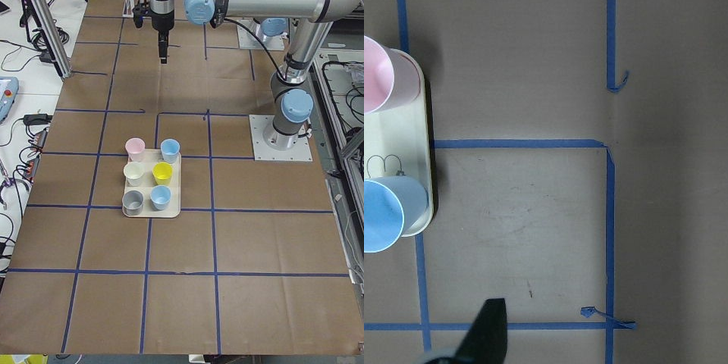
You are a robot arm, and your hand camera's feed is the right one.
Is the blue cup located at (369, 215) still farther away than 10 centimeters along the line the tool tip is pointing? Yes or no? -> Yes
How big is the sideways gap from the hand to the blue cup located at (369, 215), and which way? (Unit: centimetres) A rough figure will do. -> Roughly 28 centimeters to the left for the blue cup located at (369, 215).
